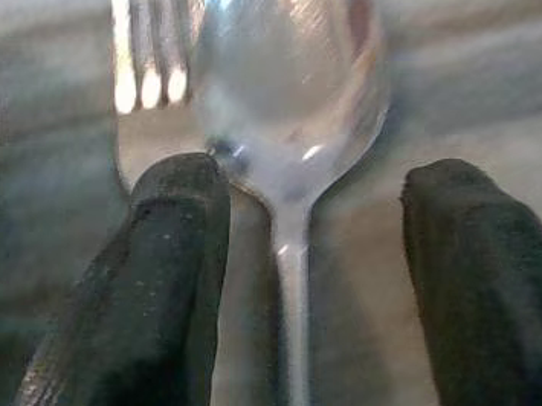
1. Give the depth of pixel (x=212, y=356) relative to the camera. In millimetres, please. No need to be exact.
89 mm.
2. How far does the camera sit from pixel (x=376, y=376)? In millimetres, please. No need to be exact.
90 mm.
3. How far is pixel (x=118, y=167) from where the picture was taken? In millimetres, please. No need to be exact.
118 mm.
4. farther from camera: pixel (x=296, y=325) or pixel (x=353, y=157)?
Pixel (x=353, y=157).
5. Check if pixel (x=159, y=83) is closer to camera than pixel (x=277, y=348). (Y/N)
N.
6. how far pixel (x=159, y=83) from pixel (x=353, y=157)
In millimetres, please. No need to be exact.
43 mm.
